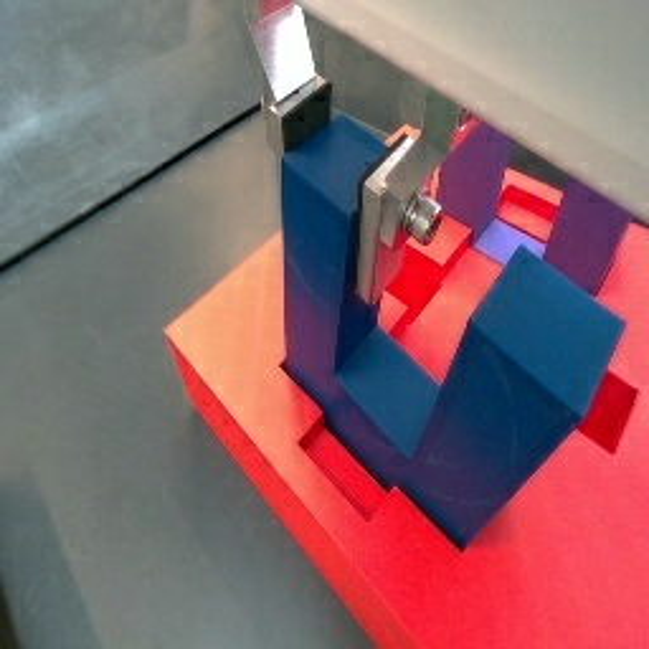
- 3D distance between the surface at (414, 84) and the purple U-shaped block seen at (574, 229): 0.239 meters
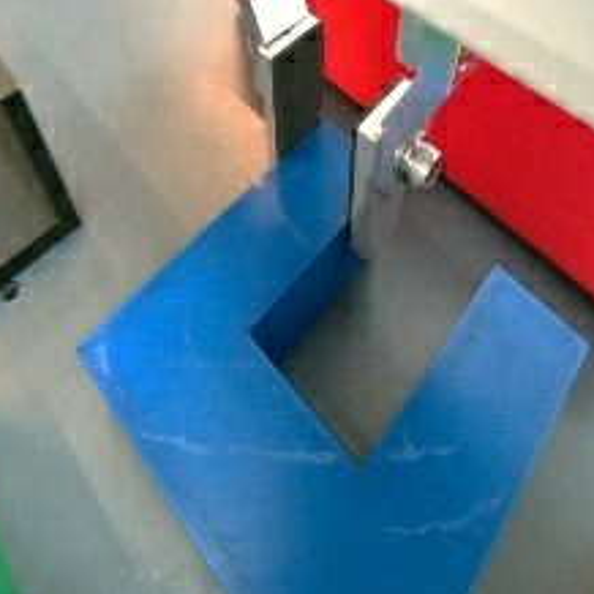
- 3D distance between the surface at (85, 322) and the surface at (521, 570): 0.151 meters
